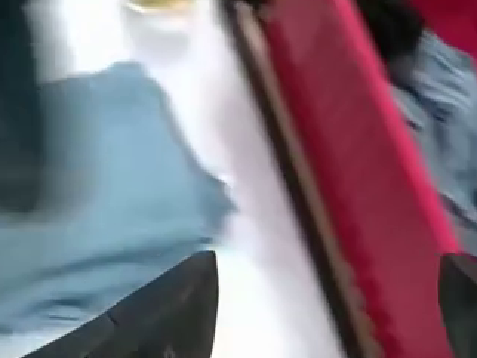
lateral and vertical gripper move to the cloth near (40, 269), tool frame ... Left: 24.0 cm and down: 16.6 cm
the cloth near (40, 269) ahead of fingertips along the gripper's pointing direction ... 29.1 cm
